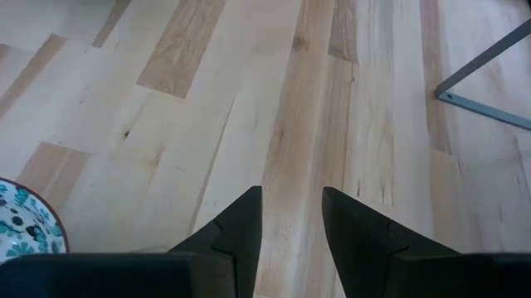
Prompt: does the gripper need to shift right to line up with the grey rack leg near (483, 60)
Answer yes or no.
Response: Yes.

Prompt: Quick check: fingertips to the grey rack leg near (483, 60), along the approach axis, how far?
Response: 19.4cm.

